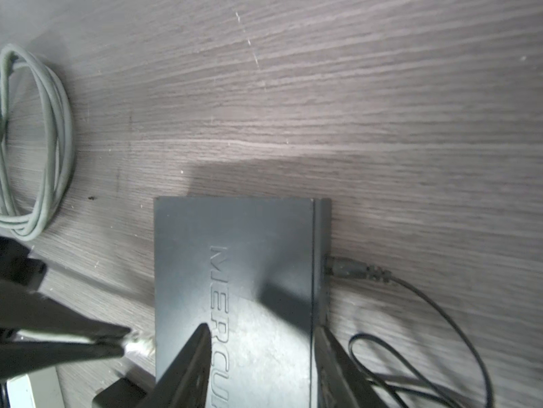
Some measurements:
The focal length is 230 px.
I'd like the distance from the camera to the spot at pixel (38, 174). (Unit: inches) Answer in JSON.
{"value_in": 9.9}
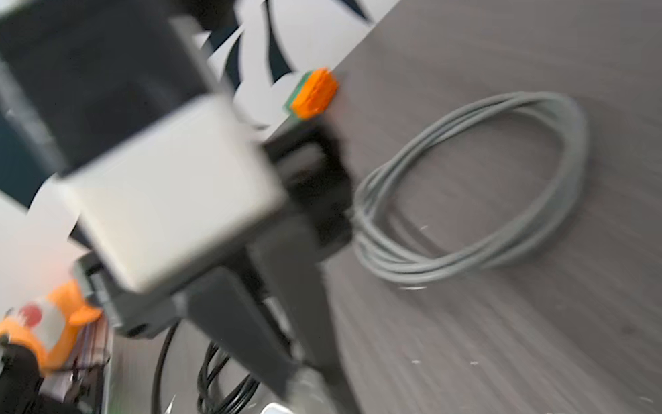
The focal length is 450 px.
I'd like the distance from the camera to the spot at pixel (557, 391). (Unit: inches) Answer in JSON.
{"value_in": 9.6}
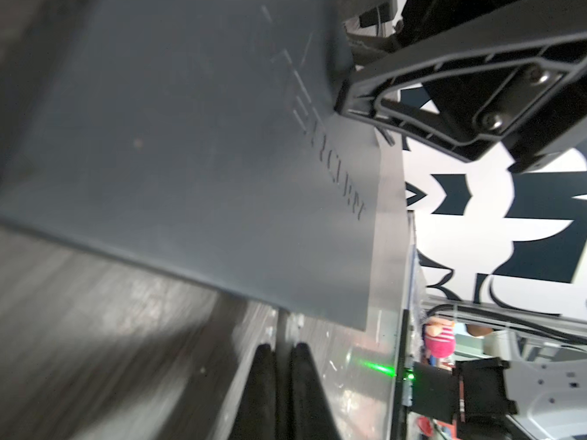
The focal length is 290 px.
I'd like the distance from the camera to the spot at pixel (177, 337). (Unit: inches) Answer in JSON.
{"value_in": 3.0}
